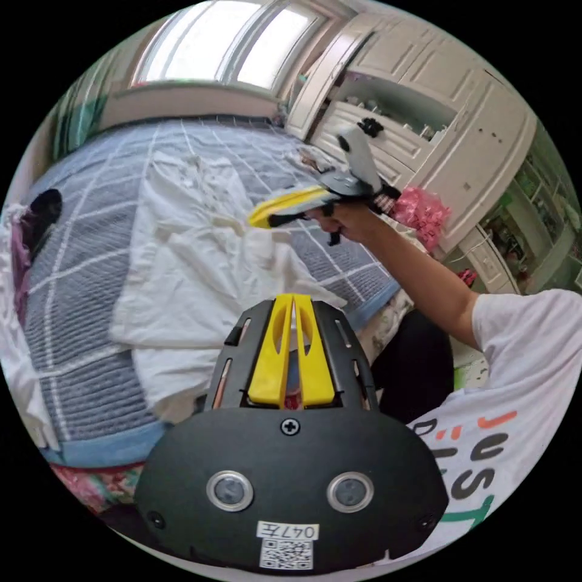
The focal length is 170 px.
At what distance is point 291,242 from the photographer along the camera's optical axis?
401 mm

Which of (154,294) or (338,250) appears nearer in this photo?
(154,294)

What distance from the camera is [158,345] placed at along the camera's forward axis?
0.160 metres

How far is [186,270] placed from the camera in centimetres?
23.3

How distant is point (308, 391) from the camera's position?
63 mm

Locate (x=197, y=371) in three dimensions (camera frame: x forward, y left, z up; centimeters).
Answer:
(16.2, 10.7, -8.6)

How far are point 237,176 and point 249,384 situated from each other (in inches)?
24.49

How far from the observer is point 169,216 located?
26.9 centimetres

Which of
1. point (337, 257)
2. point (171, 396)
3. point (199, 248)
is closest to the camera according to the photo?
point (171, 396)

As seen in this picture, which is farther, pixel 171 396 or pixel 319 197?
pixel 319 197

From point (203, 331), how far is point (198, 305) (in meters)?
0.039

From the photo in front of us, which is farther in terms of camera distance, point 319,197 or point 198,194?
point 198,194

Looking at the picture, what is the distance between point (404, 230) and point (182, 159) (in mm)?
1019

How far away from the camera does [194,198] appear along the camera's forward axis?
0.306 metres

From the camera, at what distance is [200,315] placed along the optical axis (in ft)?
0.662

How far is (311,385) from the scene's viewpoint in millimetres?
65

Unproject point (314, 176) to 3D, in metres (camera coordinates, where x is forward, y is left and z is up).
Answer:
(0.780, -0.119, 0.633)

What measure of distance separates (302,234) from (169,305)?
35.9cm

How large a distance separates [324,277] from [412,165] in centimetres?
122.5

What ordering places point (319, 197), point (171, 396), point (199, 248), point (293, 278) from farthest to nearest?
point (293, 278) → point (199, 248) → point (319, 197) → point (171, 396)

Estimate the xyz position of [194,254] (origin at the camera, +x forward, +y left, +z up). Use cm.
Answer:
(23.4, 15.2, 6.3)

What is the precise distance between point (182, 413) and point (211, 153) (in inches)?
36.66

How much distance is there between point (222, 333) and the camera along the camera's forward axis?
0.199 metres
